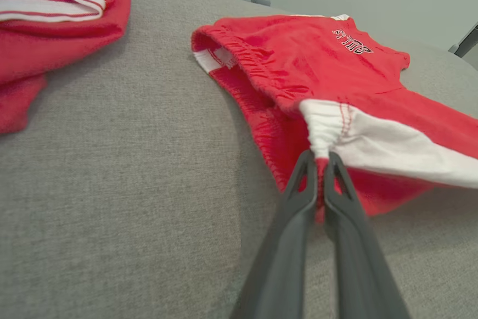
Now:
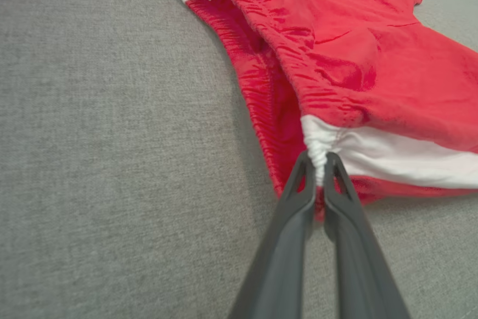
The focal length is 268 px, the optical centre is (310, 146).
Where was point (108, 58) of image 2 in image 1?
[138, 218]
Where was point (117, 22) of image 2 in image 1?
[143, 165]
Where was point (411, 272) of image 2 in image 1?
out of view
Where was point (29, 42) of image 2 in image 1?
[51, 206]
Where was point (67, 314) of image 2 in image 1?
out of view
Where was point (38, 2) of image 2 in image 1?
[56, 146]
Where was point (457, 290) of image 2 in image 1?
out of view
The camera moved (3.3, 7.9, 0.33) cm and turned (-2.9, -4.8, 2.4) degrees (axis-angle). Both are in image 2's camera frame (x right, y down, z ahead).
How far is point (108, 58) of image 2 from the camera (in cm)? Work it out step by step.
Same point in image 1: (138, 218)
Lens distortion: too large to triangulate
Depth by eye ≈ 13.7 cm
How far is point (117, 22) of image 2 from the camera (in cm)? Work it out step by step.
Same point in image 1: (143, 165)
Lens distortion: too large to triangulate
Depth by eye ≈ 15.2 cm
